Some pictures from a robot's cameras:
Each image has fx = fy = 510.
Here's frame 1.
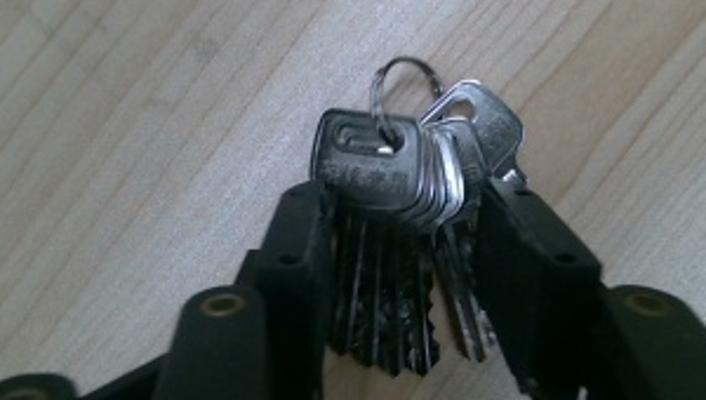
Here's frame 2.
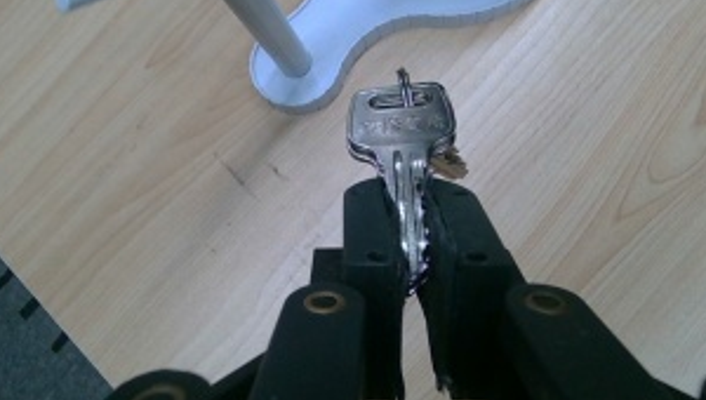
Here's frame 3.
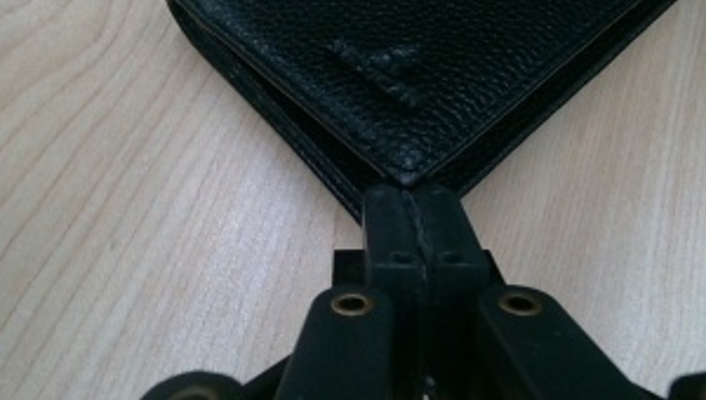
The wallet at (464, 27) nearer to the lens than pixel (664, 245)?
yes

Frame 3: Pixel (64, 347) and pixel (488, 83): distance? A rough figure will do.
5 inches

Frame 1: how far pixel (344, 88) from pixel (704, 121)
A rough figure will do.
3 inches

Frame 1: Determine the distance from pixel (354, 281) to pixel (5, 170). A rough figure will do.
3 inches

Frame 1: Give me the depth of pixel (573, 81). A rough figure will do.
4 inches

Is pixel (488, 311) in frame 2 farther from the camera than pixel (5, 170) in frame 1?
no

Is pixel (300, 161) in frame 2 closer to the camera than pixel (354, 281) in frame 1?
no

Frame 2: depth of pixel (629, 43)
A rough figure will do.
12 inches

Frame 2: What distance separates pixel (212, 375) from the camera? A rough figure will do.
12 inches

